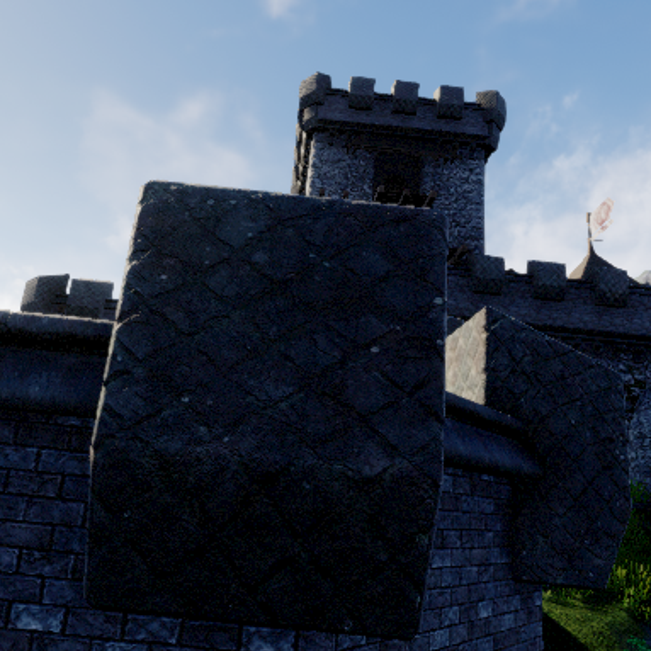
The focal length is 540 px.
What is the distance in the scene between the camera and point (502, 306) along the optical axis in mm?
27152

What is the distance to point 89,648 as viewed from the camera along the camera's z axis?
2406mm

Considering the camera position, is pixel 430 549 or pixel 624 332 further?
pixel 624 332

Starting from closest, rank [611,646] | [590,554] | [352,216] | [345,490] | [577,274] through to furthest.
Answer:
[345,490] → [352,216] → [590,554] → [611,646] → [577,274]

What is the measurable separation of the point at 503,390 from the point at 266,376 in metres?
3.20

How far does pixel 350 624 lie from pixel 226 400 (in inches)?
40.5

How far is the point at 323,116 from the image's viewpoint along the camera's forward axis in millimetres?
31333

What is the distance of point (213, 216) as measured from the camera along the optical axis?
2.33m

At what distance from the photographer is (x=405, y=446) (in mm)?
2134

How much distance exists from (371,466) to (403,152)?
30.9m

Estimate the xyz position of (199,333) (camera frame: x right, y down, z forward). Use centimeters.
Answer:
(-52, 4, 217)

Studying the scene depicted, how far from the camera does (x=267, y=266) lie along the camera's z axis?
2290mm

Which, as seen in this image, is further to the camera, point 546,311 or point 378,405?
point 546,311

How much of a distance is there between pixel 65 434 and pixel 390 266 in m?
1.82

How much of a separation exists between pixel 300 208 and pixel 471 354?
3250 millimetres

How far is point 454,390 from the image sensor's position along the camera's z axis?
5.54 meters

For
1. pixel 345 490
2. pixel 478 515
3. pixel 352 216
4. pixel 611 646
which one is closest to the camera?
pixel 345 490

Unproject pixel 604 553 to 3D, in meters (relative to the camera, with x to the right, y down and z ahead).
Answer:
(2.22, 1.84, 4.49)

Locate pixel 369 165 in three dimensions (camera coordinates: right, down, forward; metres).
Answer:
(2.35, -8.87, 31.05)

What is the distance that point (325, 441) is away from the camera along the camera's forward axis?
211cm

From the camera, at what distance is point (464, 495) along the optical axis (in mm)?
3933

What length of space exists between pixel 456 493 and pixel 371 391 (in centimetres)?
203

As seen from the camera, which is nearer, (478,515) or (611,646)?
(478,515)
